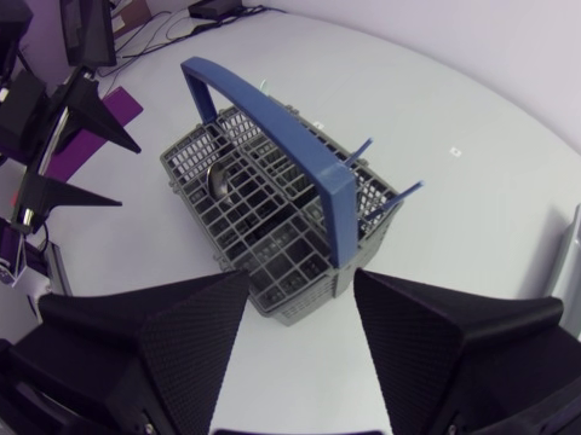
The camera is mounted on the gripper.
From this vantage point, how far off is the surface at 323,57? It's 54.8 cm away.
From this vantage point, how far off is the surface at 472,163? It's 36.3 cm away.
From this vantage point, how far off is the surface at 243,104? It's 15.2 cm away.
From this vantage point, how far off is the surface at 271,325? It's 29.8 cm away.
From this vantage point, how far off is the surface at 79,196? It's 18.3 cm away.
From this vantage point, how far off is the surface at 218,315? It's 8.8 cm away.
